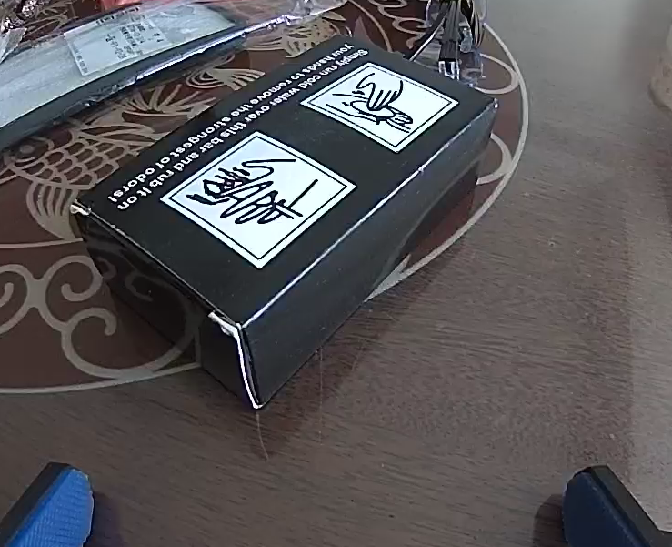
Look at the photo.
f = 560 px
Prompt: Depth reading at the point at 75,309?
Response: I'd say 144 mm.

Prompt: Depth reading at the point at 80,251?
Response: I'd say 157 mm.

Prompt: Depth reading at the point at 28,523?
Response: I'd say 81 mm.

Prompt: Depth reading at the point at 427,531?
Response: I'd say 109 mm.

